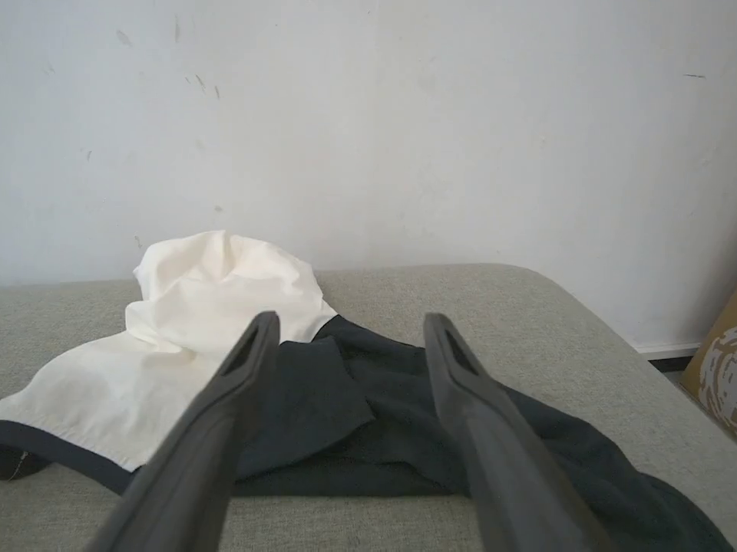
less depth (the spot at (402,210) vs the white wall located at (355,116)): The white wall located at (355,116).
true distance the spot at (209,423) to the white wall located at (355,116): 46.9 cm.
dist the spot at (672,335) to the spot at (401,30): 77.8 cm.
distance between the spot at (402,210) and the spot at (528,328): 25.5 cm.
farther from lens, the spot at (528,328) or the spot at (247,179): The spot at (247,179).
